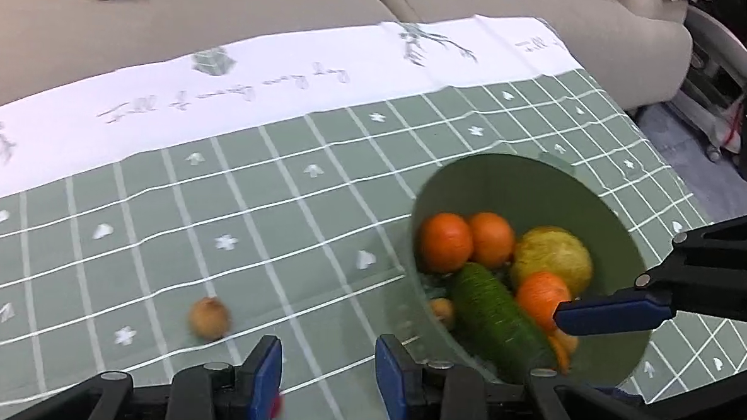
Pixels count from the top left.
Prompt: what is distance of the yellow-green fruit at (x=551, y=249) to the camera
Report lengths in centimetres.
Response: ~31.8 centimeters

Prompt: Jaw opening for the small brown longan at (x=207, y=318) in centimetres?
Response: ~2.7 centimeters

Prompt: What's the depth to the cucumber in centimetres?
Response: ~25.1 centimeters

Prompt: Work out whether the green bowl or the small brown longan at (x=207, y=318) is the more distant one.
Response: The green bowl

